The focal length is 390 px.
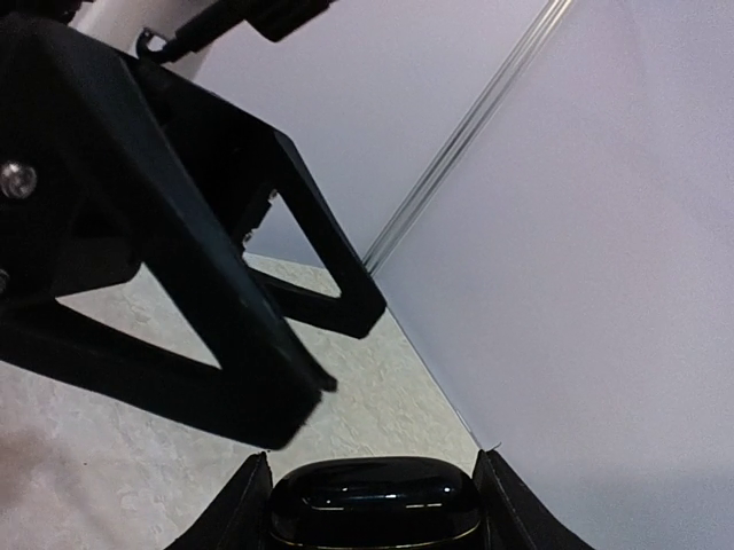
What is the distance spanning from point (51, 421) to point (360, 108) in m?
0.60

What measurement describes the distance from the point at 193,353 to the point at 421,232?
0.51 meters

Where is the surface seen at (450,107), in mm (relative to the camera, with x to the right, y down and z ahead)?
(153, -313, 680)

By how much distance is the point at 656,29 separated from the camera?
0.44 meters

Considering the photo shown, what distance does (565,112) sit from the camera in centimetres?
57.2

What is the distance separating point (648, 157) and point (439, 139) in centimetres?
39.2

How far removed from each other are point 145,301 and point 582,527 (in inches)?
26.35

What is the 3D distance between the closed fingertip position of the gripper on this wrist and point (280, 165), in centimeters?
10.0

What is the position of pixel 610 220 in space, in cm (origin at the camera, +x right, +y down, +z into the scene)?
(35.7, -7.8, 49.8)

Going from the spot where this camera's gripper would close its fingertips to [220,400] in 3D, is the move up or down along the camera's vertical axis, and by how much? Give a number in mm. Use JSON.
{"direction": "up", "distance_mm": 33}

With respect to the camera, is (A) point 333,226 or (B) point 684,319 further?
(B) point 684,319

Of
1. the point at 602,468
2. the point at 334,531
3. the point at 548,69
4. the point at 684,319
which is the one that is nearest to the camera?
the point at 334,531

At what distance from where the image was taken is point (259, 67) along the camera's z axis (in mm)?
492

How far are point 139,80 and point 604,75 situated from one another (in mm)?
698

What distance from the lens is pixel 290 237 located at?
0.72m

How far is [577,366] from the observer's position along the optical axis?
0.50m

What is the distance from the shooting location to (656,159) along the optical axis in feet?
1.48

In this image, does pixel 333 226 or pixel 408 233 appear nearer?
pixel 333 226

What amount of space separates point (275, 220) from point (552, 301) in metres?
0.48

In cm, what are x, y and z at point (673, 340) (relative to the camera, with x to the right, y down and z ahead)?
(40.2, 8.9, 40.2)

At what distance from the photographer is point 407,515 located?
73 mm

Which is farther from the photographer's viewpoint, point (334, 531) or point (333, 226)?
point (333, 226)

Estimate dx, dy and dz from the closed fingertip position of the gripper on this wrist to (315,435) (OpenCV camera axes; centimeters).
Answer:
(-6.1, 13.3, 32.5)

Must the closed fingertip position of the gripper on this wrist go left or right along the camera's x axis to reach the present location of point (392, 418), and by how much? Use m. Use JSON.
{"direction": "right", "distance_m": 0.032}

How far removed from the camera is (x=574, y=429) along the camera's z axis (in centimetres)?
48.0

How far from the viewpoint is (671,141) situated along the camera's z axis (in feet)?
1.42

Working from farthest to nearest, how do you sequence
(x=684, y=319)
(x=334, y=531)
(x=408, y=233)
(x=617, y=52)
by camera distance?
(x=408, y=233) → (x=617, y=52) → (x=684, y=319) → (x=334, y=531)
